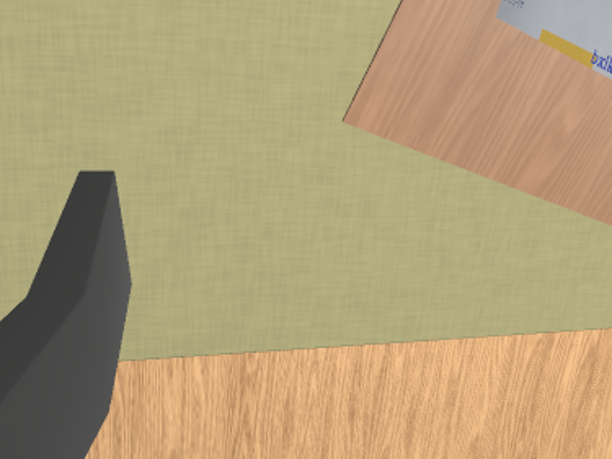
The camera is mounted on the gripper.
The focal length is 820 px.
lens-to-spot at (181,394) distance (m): 1.511
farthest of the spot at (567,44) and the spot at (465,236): spot at (465,236)
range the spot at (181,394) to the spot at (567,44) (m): 1.316
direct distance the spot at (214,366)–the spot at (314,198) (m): 1.180
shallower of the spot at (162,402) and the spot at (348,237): spot at (348,237)
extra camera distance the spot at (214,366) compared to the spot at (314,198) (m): 1.138
